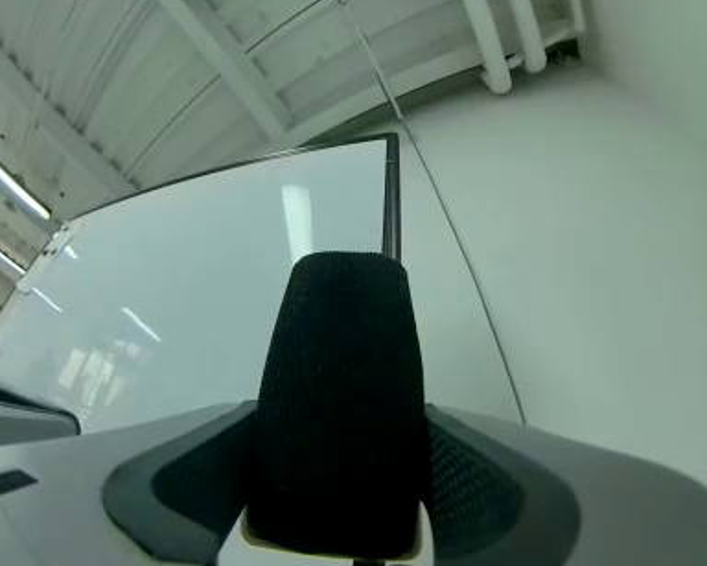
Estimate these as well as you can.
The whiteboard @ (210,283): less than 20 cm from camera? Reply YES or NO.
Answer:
NO
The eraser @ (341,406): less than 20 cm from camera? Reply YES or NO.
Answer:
YES
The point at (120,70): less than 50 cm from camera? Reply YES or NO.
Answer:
NO
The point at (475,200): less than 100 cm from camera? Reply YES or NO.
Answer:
YES
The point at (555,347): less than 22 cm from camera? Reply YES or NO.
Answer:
NO
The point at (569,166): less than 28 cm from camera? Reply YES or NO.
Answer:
NO
